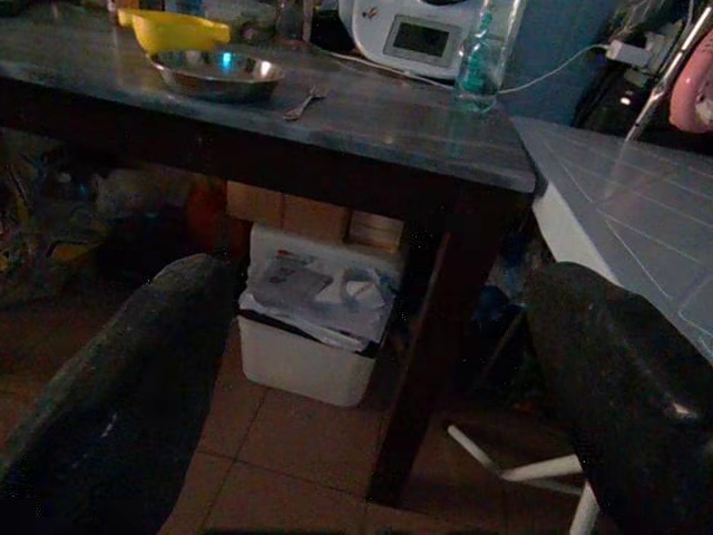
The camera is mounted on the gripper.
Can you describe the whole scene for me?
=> This is a dim, cluttered room with a dark table that holds a metal bowl, a yellow container, a clear bottle and a white device with a small screen. Below it are a white bin, brown boxes and other items on a tiled floor, and a lighter table stands to the right. Two dark gripper fingers reach in from the bottom of the view.
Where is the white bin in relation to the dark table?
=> The white bin is on the floor under the dark table.
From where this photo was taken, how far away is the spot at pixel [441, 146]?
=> approx. 18.8 inches
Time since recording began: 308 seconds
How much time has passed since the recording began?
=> 308 seconds
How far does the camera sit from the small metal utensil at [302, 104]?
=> approx. 20.7 inches
